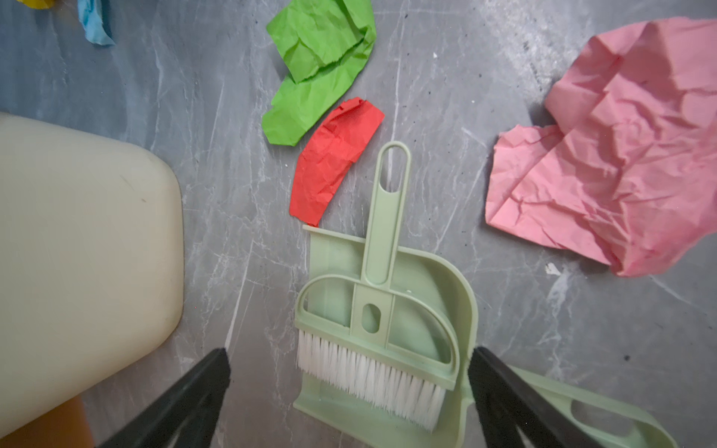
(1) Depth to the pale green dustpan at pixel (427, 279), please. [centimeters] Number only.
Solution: 16.3
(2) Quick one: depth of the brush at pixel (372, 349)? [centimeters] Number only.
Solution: 16.3
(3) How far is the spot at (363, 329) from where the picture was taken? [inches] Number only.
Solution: 6.5
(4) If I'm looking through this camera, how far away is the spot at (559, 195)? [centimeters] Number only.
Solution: 12.9
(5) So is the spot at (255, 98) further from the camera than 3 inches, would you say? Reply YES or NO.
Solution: YES
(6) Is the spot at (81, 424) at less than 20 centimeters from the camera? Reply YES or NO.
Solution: NO
